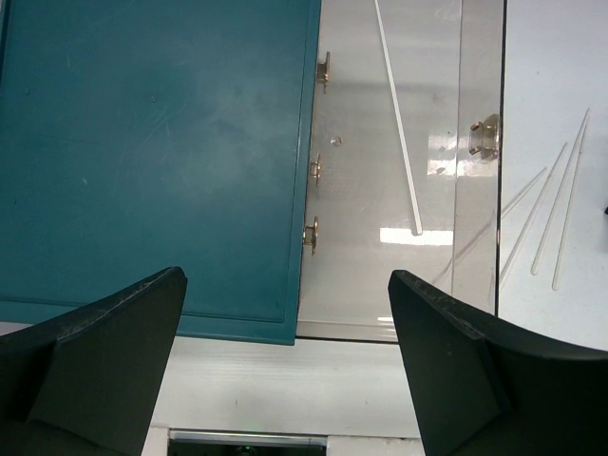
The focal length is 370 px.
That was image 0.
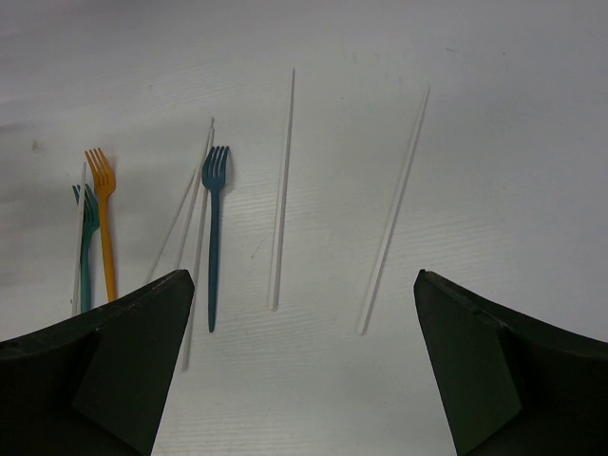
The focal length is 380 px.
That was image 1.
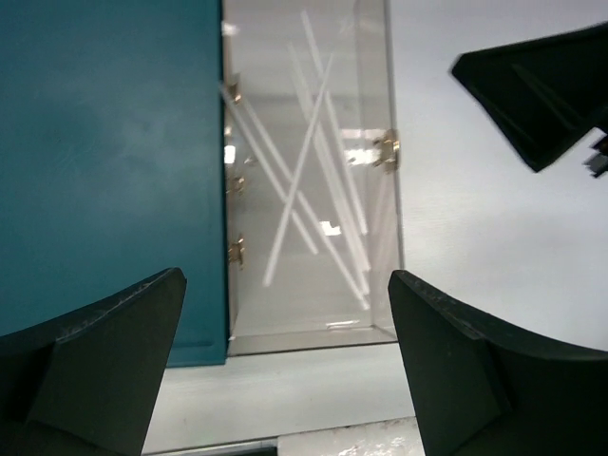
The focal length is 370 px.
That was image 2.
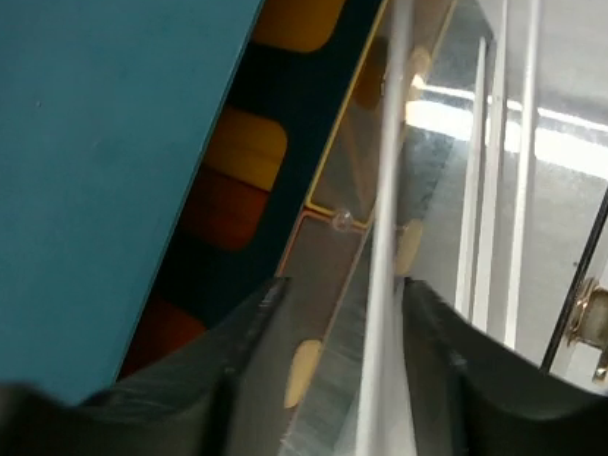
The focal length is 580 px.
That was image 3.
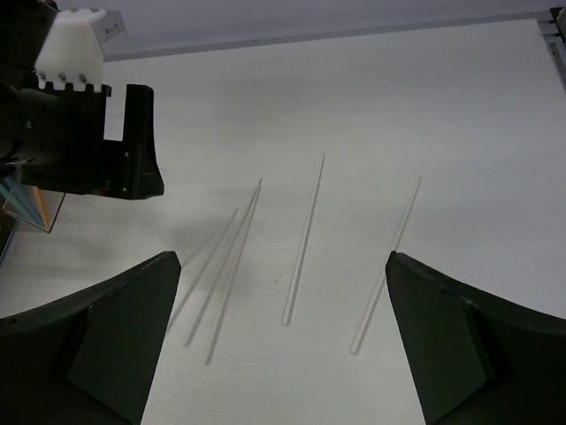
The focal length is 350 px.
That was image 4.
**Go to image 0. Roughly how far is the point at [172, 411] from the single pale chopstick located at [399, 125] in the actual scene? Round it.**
48 centimetres

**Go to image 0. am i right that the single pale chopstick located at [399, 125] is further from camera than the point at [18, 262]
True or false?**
True

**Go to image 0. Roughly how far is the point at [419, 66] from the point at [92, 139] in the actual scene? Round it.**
42 centimetres

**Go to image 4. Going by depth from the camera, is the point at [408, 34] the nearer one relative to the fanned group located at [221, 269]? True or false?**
False

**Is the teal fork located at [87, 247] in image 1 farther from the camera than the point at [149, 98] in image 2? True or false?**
True

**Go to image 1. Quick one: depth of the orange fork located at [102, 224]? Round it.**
37 centimetres

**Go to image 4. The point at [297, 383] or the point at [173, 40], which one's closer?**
The point at [297, 383]

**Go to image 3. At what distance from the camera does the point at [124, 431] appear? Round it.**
5 centimetres

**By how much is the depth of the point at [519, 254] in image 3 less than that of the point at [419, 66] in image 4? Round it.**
15 centimetres

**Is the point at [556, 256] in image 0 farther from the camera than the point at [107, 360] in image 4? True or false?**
True

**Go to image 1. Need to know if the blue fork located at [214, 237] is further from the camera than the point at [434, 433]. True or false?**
True

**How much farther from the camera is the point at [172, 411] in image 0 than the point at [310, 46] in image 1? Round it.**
11 centimetres

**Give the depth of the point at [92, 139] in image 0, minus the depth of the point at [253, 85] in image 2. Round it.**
-25 centimetres

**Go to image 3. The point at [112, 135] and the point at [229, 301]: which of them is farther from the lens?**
The point at [229, 301]

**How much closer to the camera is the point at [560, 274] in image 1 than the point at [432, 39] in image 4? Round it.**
24 centimetres

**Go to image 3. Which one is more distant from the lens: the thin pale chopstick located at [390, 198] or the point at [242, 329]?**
The thin pale chopstick located at [390, 198]

